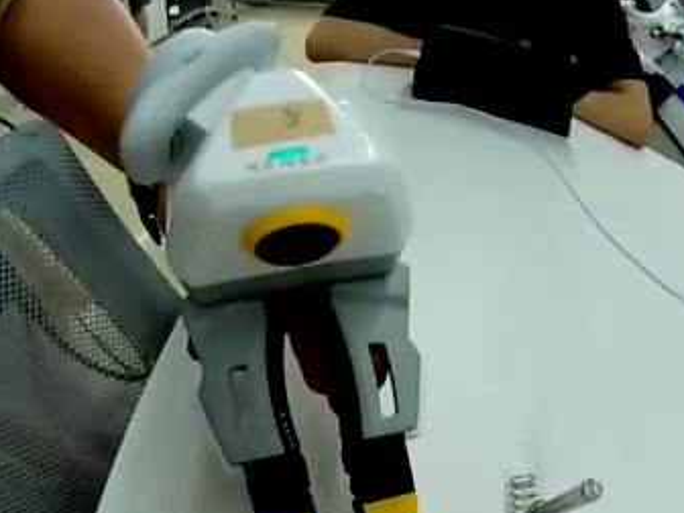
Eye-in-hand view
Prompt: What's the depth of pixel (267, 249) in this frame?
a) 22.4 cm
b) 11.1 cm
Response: b) 11.1 cm

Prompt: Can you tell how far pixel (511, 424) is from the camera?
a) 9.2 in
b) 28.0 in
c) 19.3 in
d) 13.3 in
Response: a) 9.2 in

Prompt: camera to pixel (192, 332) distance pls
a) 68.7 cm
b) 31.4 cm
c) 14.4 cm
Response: c) 14.4 cm

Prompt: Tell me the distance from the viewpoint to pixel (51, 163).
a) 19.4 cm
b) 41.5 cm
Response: a) 19.4 cm

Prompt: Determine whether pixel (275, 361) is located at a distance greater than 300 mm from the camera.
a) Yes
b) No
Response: b) No

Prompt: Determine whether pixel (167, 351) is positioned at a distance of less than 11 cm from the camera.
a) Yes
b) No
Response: b) No

